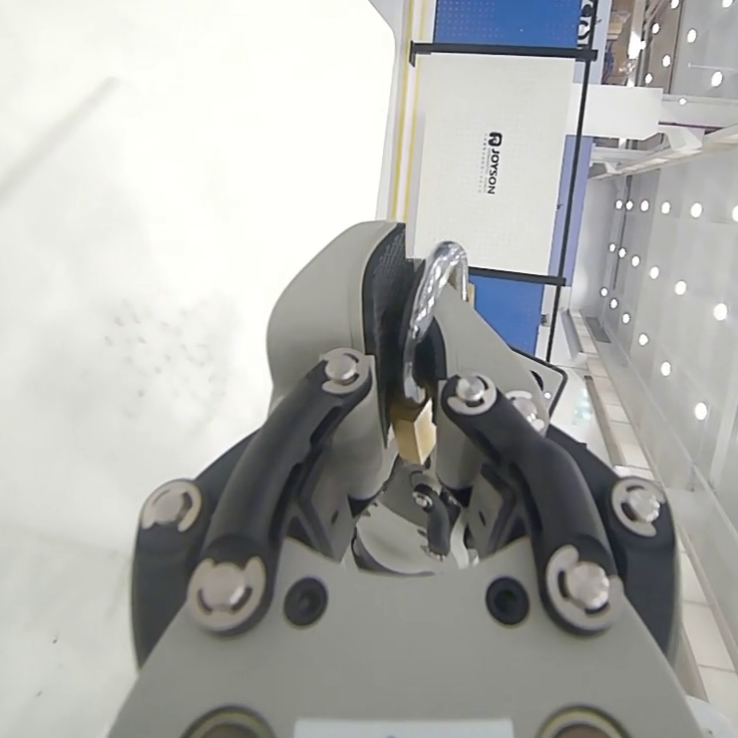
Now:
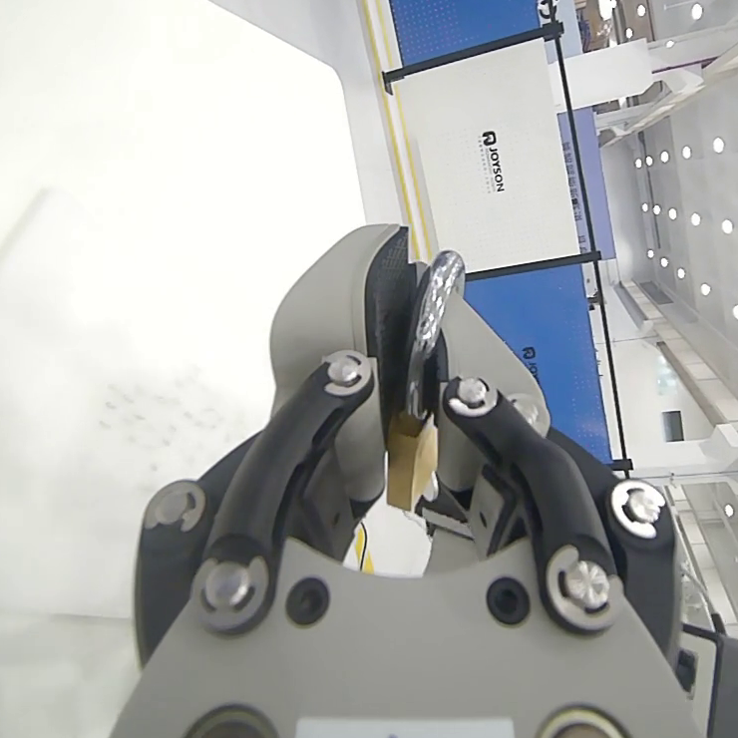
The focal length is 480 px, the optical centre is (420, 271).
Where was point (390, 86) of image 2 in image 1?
[414, 57]
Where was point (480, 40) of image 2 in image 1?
[514, 41]
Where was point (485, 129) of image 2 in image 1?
[493, 129]
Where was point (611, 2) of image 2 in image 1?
[641, 43]
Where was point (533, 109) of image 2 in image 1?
[542, 124]
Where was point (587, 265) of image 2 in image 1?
[550, 287]
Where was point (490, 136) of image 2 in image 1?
[496, 137]
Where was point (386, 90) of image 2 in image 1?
[410, 60]
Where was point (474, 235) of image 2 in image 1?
[453, 228]
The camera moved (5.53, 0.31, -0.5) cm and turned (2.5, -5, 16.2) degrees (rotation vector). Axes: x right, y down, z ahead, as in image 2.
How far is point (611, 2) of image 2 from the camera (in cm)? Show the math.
Match in image 1: (641, 43)
Lens distortion: small
Without the rotation = (641, 43) rotated by (-2.5, 5, -16.2) degrees = (616, 1)
Parallax in x = 616 - 611 = 5 px, too small to triangulate
Depth by eye ≈ 721.3 cm
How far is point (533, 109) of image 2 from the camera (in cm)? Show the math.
Match in image 1: (542, 124)
Lens distortion: small
Without the rotation = (542, 124) rotated by (-2.5, 5, -16.2) degrees = (541, 109)
Parallax in x = 541 - 533 = 8 px, too small to triangulate
Depth by eye ≈ 281.2 cm
